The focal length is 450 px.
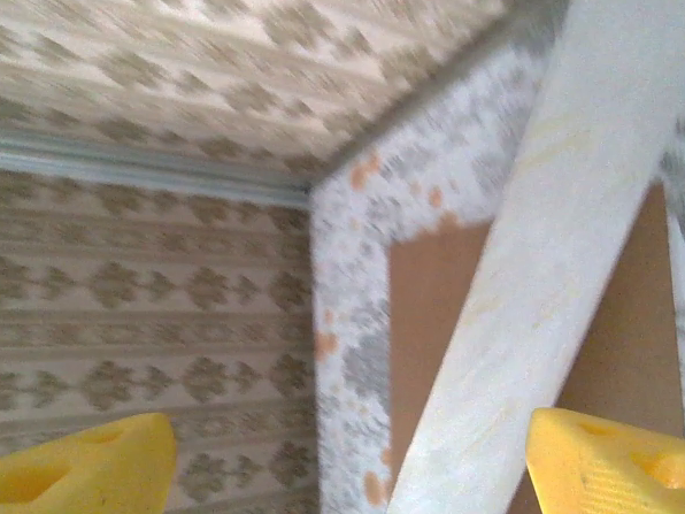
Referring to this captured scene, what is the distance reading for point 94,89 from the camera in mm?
518

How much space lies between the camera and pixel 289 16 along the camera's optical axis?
0.422 metres

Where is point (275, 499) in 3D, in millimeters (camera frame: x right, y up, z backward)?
(-106, -382, -699)

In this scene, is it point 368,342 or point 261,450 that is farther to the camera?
point 261,450

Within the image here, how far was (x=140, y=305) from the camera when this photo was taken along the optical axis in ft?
2.175

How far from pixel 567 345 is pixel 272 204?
2.051 ft

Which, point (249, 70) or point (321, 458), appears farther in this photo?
point (321, 458)

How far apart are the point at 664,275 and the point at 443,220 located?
217 millimetres

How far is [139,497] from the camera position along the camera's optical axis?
0.080 metres

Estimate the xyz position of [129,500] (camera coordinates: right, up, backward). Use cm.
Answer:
(-3.7, -4.2, -7.6)

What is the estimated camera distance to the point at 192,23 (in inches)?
16.77

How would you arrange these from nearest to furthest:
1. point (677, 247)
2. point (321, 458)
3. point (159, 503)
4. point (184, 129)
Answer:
point (159, 503) → point (677, 247) → point (184, 129) → point (321, 458)

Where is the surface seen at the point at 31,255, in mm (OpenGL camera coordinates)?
(-424, 1, -607)

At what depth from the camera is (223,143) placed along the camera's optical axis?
0.666m

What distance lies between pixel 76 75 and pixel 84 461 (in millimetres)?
546

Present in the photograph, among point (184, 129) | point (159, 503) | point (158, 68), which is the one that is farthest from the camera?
point (184, 129)

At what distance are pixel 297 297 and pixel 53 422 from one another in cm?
39.2

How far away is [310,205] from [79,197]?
1.135 feet

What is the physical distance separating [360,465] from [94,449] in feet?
1.819

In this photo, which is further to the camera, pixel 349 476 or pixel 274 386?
pixel 274 386

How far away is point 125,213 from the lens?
677 millimetres

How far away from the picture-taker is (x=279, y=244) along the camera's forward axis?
79.4 centimetres

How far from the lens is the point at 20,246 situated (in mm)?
602
